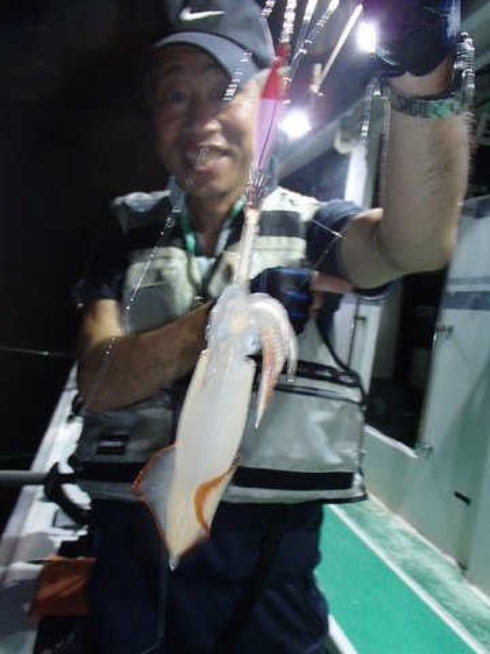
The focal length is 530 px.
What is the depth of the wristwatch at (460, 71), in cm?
42.4
